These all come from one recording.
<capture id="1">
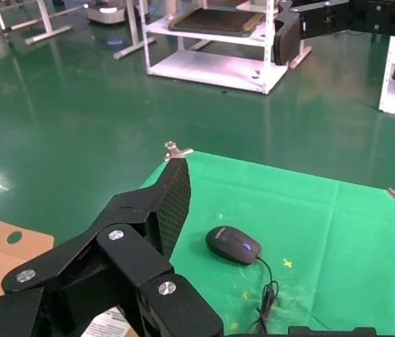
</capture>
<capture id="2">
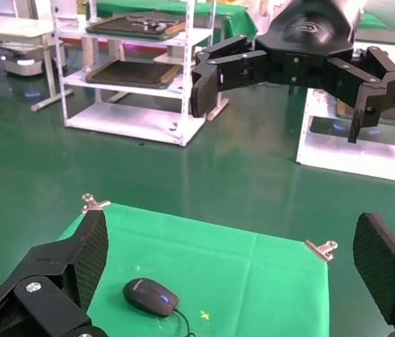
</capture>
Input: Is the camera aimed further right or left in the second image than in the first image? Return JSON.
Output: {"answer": "right"}
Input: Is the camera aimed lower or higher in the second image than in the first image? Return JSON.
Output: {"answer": "higher"}
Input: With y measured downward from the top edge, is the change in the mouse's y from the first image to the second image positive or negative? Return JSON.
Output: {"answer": "positive"}
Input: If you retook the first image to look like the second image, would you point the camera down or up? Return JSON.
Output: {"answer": "up"}
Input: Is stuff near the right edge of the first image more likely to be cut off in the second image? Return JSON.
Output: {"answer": "no"}
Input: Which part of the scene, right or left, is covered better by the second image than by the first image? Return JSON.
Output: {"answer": "right"}
